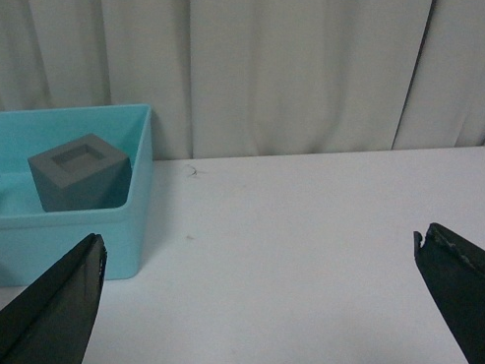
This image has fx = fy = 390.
Q1. If this image were projected onto a see-through screen, is the box @ [13, 243] on the right or left for viewers behind the screen? Answer in JSON.
A1. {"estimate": "right"}

Q2. Which border of the image, right or left, is farther from the square-recess cube @ [81, 174]? Answer in JSON.
A2. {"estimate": "right"}

